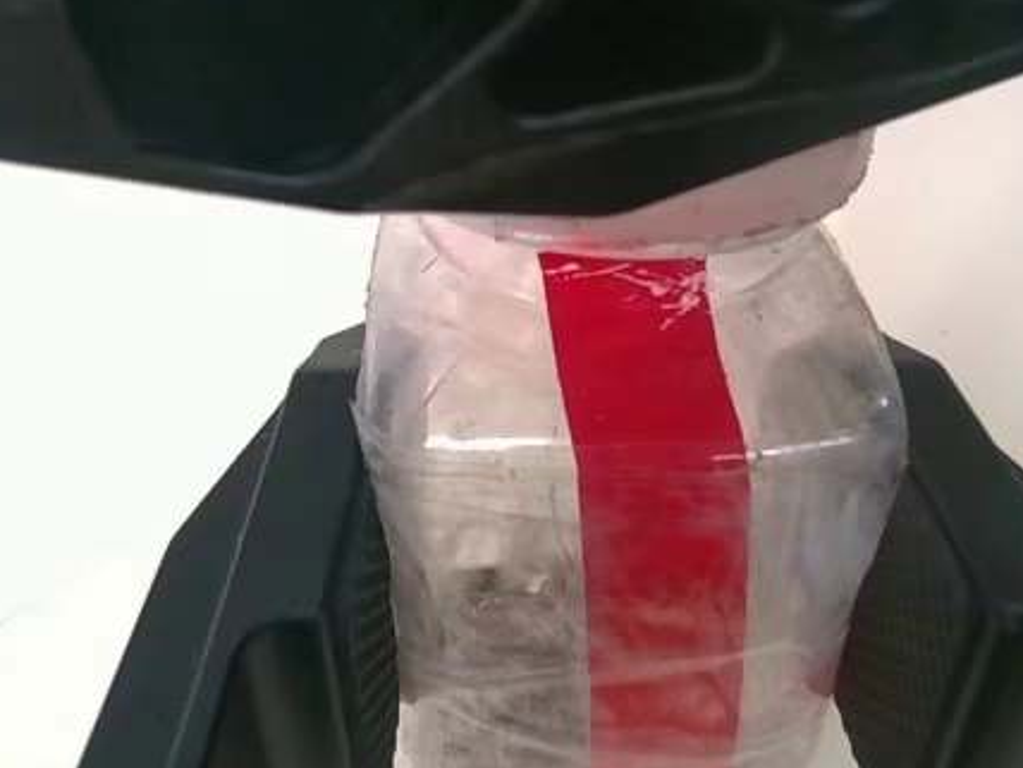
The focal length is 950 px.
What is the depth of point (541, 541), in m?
0.063
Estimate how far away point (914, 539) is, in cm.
6.3
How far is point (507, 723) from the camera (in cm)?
7.1
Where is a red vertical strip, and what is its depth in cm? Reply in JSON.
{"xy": [653, 427], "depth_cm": 6.0}
